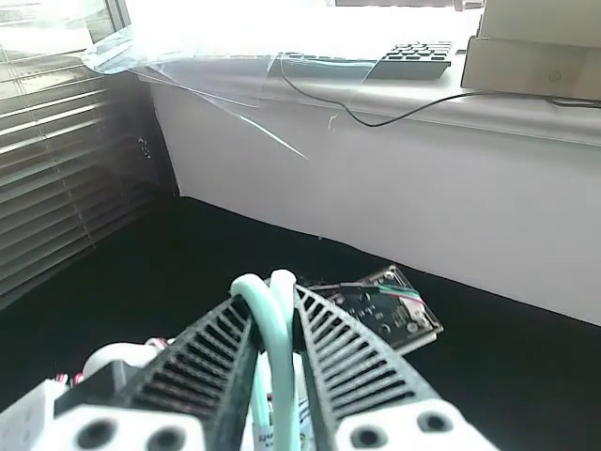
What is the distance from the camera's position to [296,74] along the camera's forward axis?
0.565 m

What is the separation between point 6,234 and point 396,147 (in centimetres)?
63.4

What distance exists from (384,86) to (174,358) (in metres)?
0.467

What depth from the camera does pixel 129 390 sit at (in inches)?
3.38

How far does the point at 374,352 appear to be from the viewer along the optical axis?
0.330 feet

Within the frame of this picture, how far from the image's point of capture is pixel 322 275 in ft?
2.244

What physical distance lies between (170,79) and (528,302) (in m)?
0.583

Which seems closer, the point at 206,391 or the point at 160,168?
the point at 206,391

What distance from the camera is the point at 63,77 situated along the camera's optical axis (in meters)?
0.711

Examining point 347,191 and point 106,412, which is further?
point 347,191

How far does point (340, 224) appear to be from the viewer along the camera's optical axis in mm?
669

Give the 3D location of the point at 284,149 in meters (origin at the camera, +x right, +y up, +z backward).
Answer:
(-0.043, 0.117, -0.655)

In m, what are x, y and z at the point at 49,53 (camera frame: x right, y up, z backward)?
(-0.425, 0.279, -0.685)

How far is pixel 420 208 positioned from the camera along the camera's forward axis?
56.1cm

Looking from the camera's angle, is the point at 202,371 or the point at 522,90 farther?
the point at 522,90

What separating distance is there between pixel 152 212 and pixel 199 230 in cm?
14.6

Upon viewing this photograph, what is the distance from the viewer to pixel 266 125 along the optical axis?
2.089 feet
